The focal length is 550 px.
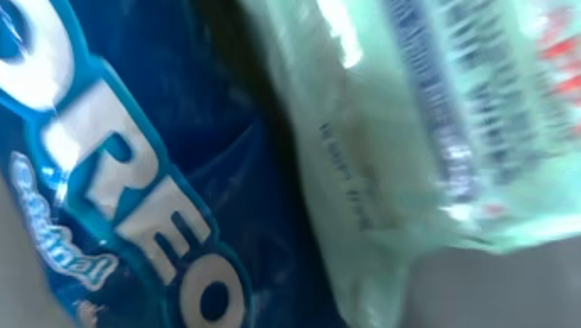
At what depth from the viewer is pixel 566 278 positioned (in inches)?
5.48

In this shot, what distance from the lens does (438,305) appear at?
0.451 ft

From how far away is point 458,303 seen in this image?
0.138 m

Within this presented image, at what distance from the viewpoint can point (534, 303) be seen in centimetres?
14.0

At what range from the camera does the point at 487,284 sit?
138 millimetres

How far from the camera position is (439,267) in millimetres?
136

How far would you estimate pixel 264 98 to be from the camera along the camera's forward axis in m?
0.121

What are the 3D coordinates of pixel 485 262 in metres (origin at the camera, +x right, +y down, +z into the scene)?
(0.046, 0.024, 0.137)

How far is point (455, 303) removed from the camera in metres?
0.138

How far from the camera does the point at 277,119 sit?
0.393 ft
